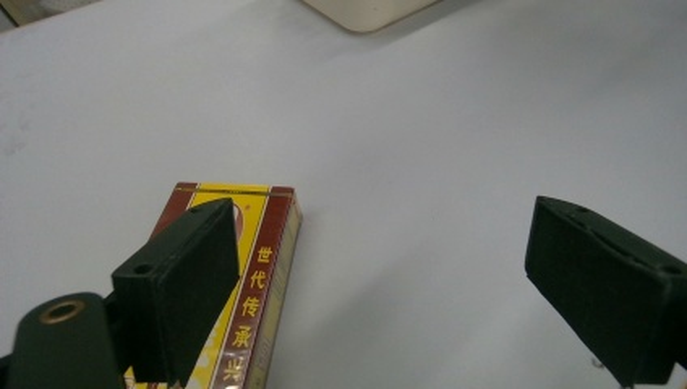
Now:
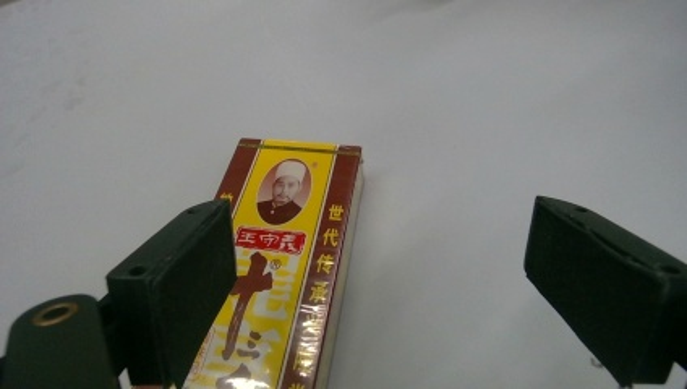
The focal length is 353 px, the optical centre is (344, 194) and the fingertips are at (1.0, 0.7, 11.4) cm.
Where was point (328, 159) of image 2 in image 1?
[260, 201]
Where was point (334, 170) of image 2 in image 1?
[266, 212]
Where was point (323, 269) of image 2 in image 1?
[248, 313]
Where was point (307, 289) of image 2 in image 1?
[231, 333]
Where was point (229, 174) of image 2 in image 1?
[163, 218]
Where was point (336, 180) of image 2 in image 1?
[267, 222]
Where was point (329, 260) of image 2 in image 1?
[255, 302]
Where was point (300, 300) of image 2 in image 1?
[223, 346]
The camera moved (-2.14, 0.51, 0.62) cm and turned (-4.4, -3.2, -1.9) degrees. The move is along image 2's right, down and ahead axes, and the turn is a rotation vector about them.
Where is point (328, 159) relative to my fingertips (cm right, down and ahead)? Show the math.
In image 1: (260, 201)
Lens distortion: small
Without the rotation = (260, 201) rotated by (4.4, 3.2, 1.9) degrees = (281, 172)
Shift in x = 281 - 328 = -47 px
Pixels from centre = 281 - 344 = -63 px
Depth = (focal length * move right - pixels from centre * move ahead) / shift = (353 * (-2.14) - (-63) * 0.62) / (-47) = (-755.42 - (-39.06)) / (-47) = -716.36 / (-47) = 15.2 cm
Right of the camera = (x - centre x) * depth / focal length = (328 - 344) * 15.2 / 353 = -0.7 cm
Down from the camera = (y - centre y) * depth / focal length = (159 - 194) * 15.2 / 353 = -1.5 cm
Offset = (right, down, depth) - fingertips = (-0.7, -1.5, 15.2) - (1.0, 0.7, 11.4) = (-1.7, -2.2, 3.8) cm
Is that point where the fingertips would close? no
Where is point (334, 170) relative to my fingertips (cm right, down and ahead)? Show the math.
In image 1: (266, 212)
Lens distortion: small
Without the rotation = (266, 212) rotated by (4.4, 3.2, 1.9) degrees = (286, 183)
Shift in x = 286 - 334 = -48 px
Pixels from centre = 286 - 344 = -58 px
Depth = (focal length * move right - pixels from centre * move ahead) / shift = (353 * (-2.14) - (-58) * 0.62) / (-48) = (-755.42 - (-35.96)) / (-48) = -719.46 / (-48) = 15.0 cm
Right of the camera = (x - centre x) * depth / focal length = (334 - 344) * 15.0 / 353 = -0.4 cm
Down from the camera = (y - centre y) * depth / focal length = (170 - 194) * 15.0 / 353 = -1.0 cm
Offset = (right, down, depth) - fingertips = (-0.4, -1.0, 15.0) - (1.0, 0.7, 11.4) = (-1.4, -1.7, 3.6) cm
Is that point where the fingertips would close? no
